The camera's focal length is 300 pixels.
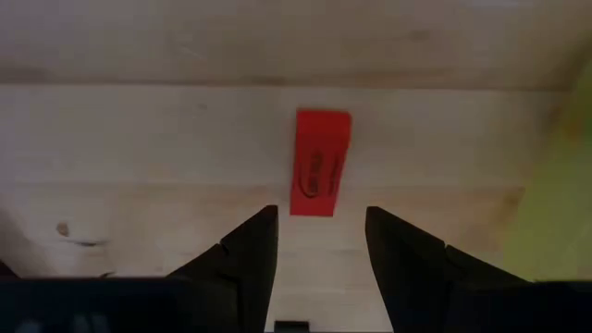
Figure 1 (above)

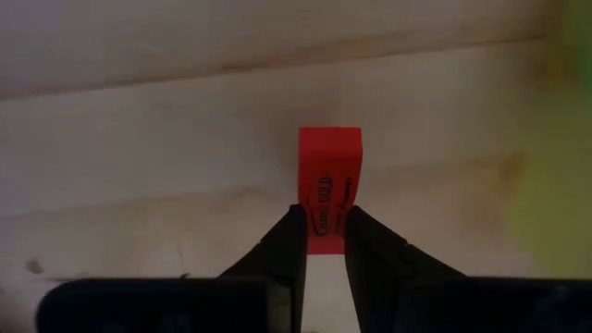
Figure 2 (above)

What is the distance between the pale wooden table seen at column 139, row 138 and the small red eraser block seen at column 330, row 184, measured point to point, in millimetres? Around 69 mm
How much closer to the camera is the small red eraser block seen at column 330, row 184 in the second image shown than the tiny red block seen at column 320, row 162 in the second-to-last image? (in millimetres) 27 mm
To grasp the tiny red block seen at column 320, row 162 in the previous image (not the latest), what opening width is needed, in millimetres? Around 20 mm
